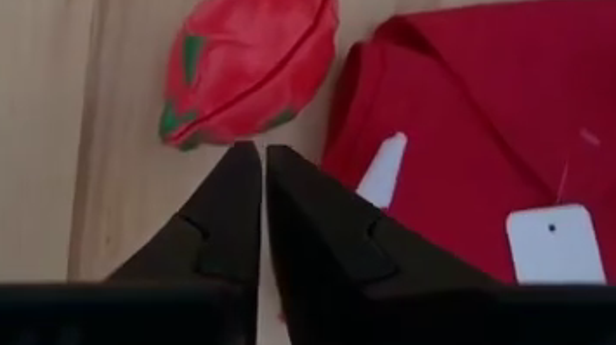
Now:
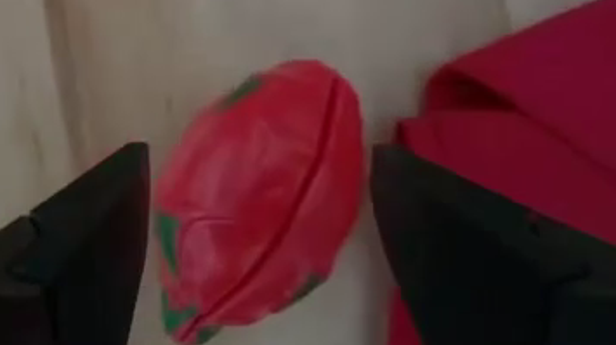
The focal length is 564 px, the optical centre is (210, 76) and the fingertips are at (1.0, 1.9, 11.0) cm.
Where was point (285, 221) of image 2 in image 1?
[279, 64]
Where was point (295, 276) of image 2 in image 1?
[279, 103]
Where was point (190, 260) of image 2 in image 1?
[206, 71]
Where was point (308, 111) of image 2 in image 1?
[306, 2]
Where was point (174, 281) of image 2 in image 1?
[185, 89]
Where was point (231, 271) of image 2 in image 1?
[232, 88]
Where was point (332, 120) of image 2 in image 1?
[321, 14]
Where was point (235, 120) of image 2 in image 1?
out of view
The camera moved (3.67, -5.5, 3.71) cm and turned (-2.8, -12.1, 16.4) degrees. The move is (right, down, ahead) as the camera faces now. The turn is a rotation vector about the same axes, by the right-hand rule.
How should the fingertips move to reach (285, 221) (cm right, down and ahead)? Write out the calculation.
Same point in image 1: (279, 64)
Lens distortion: small
With the camera's turn undone = (279, 64) rotated by (2.8, 12.1, -16.4) degrees = (393, -2)
Parallax in y = -2 − 221 = -223 px
Pixels from centre = -2 − 76 = -78 px
Depth = (focal length × move down − pixels from centre × move ahead) ÷ parallax = (564 × (-5.5) − (-78) × 3.71) ÷ (-223) = (-3102 − (-289.38)) ÷ (-223) = -2812.62 ÷ (-223) = 12.6 cm
Right of the camera = (x − centre x) × depth ÷ focal length = (285 − 210) × 12.6 ÷ 564 = 1.7 cm
Down from the camera = (y − centre y) × depth ÷ focal length = (221 − 76) × 12.6 ÷ 564 = 3.2 cm
Offset = (right, down, depth) − fingertips = (1.7, 3.2, 12.6) − (1.0, 1.9, 11.0) = (0.7, 1.3, 1.6) cm
Between the fingers? no
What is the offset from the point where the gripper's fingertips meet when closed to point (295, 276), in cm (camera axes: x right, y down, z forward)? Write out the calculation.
Same point in image 1: (279, 103)
Lens distortion: small
With the camera's turn undone = (279, 103) rotated by (2.8, 12.1, -16.4) degrees = (404, 37)
Parallax in y = 37 − 276 = -239 px
Pixels from centre = 37 − 76 = -39 px
Depth = (focal length × move down − pixels from centre × move ahead) ÷ parallax = (564 × (-5.5) − (-39) × 3.71) ÷ (-239) = (-3102 − (-144.69)) ÷ (-239) = -2957.31 ÷ (-239) = 12.4 cm
Right of the camera = (x − centre x) × depth ÷ focal length = (295 − 210) × 12.4 ÷ 564 = 1.9 cm
Down from the camera = (y − centre y) × depth ÷ focal length = (276 − 76) × 12.4 ÷ 564 = 4.4 cm
Offset = (right, down, depth) − fingertips = (1.9, 4.4, 12.4) − (1.0, 1.9, 11.0) = (0.9, 2.5, 1.4) cm
Between the fingers? no
